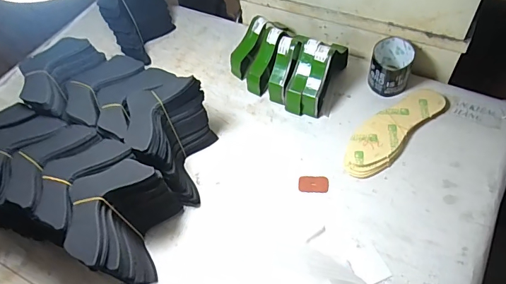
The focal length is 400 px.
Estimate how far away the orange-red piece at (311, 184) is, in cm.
67.2
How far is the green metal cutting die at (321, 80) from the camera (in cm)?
75.4
